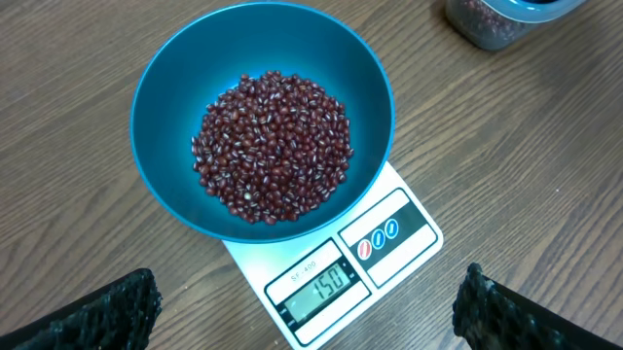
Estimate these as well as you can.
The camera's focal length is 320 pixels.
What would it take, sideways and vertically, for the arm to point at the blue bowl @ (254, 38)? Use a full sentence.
Lining up the fingers on the blue bowl @ (254, 38) means moving them 4.5 cm to the left and 6.0 cm up.
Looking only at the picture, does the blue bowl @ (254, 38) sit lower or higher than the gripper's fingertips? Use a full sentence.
The blue bowl @ (254, 38) is higher in the picture.
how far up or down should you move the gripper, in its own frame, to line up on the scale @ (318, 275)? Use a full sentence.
For the arm to point straight at the scale @ (318, 275), its up/down shift in the end effector's frame is 11.1 cm down.
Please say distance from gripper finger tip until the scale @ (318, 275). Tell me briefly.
Distance from the fingertips to the scale @ (318, 275): 16.5 cm.
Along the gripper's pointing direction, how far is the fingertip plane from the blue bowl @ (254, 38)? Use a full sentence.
Looking down the gripper's axis, the fingertips are behind the blue bowl @ (254, 38) by 19.6 cm.
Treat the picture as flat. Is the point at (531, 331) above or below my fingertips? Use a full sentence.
In the picture, the point at (531, 331) is below the fingertips.
